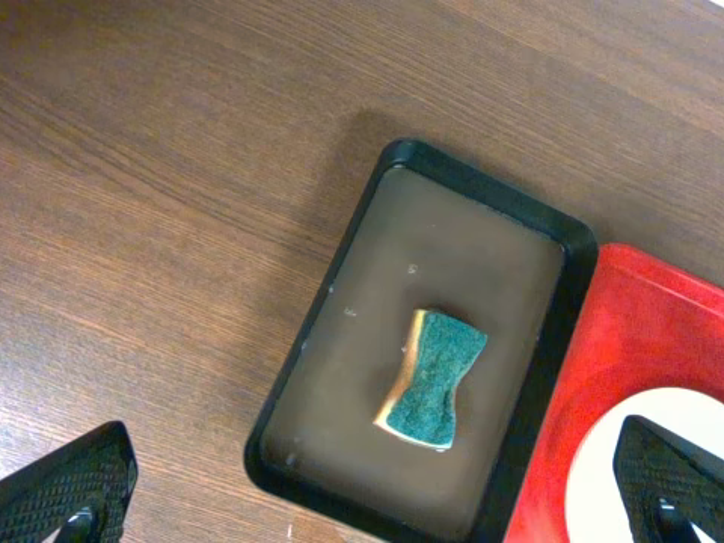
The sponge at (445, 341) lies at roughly 36.4 centimeters from the camera.
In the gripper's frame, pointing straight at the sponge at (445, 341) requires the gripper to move down.
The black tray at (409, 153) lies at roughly 39.1 centimeters from the camera.
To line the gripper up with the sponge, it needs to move 5.0 centimeters to the right.
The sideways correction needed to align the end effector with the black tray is 2.5 centimeters to the right.
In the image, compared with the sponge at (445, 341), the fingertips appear lower.
